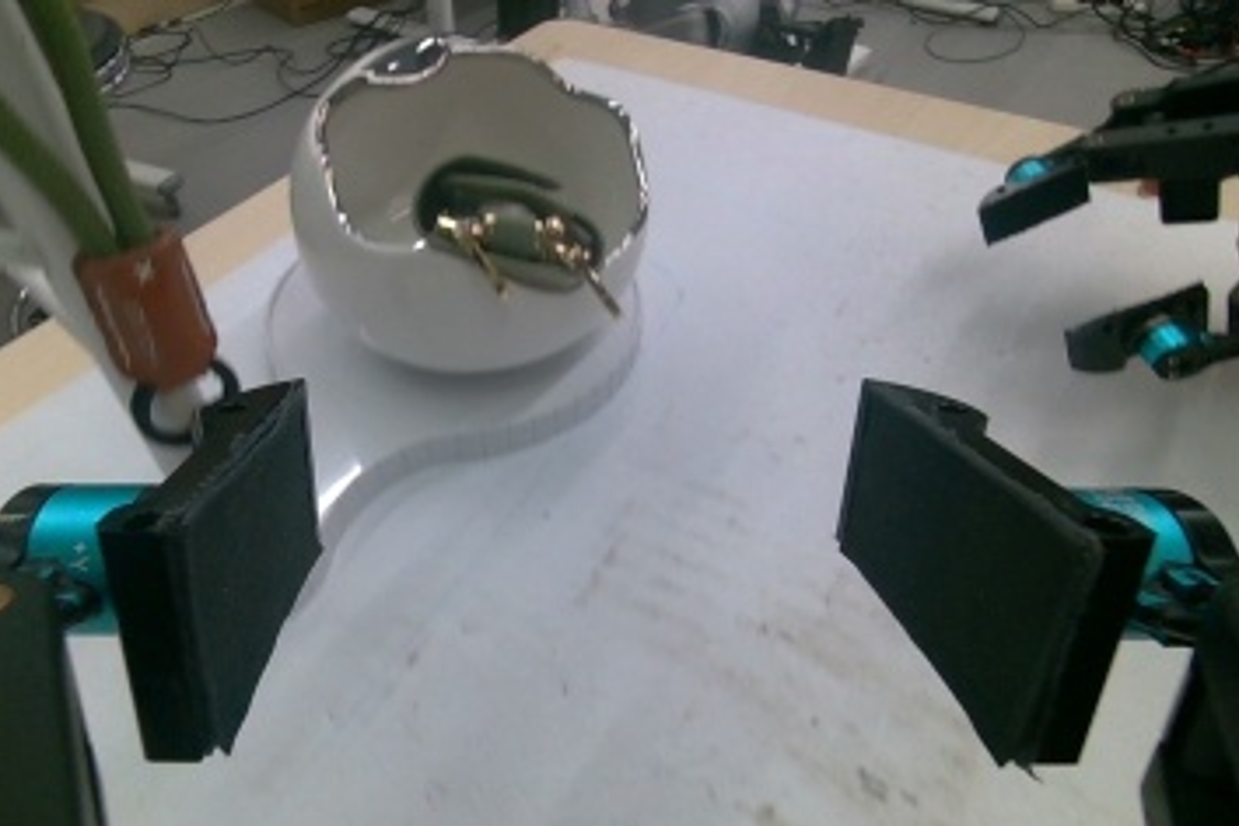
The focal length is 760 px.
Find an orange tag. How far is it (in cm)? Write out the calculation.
Location: (148, 306)
Edges: (127, 253), (177, 388)
Size in pixels = √((177 − 127)² + (388 − 253)²) = 144 px
True size ≈ 3.4 cm
Distance from the camera = focal length × true size / size in pixels = 760 × 3.4 / 144 = 17.9 cm
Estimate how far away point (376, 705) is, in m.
0.229
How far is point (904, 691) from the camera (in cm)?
22.9
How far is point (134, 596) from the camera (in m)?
0.070
